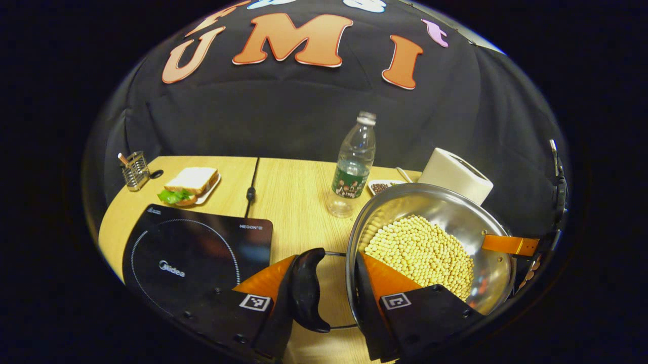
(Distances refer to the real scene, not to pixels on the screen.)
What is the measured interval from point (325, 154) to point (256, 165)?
24.9 cm

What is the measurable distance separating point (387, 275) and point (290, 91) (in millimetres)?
557

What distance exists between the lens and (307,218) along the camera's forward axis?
316 mm

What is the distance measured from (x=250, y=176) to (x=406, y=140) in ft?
1.81

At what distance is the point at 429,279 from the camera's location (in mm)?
140

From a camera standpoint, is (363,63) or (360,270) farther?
(363,63)

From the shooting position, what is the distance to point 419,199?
0.22 meters

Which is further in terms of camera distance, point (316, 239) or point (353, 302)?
point (316, 239)

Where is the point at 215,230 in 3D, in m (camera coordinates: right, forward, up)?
(-0.160, 0.192, -0.080)

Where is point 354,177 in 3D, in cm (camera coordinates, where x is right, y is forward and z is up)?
(5.3, 27.0, 1.1)

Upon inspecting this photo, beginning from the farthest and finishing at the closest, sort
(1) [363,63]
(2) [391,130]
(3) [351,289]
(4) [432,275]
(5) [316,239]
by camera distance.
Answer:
1. (2) [391,130]
2. (1) [363,63]
3. (5) [316,239]
4. (4) [432,275]
5. (3) [351,289]

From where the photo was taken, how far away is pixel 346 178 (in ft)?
0.90

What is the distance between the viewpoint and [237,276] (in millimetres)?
140

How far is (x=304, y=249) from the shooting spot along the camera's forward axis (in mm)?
249

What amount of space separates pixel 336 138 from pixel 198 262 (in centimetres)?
54.5

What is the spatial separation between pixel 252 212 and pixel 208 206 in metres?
0.11

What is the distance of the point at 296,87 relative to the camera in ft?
1.41

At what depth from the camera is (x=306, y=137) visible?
21.20 inches

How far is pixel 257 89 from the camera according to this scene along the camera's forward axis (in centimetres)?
40.9

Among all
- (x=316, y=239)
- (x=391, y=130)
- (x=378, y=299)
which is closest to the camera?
(x=378, y=299)

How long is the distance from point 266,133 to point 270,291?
540 millimetres

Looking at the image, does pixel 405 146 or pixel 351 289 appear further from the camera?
pixel 405 146

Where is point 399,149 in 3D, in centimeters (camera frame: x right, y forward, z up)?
(29.6, 56.7, 14.7)
